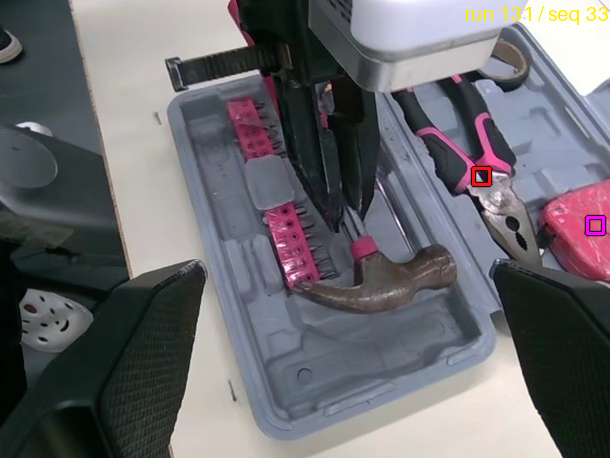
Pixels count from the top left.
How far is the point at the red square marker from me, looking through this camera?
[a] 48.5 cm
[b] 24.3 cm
[b]

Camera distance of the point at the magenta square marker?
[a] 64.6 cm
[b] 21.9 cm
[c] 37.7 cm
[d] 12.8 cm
[b]

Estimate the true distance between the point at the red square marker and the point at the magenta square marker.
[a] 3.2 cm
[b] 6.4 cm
[b]

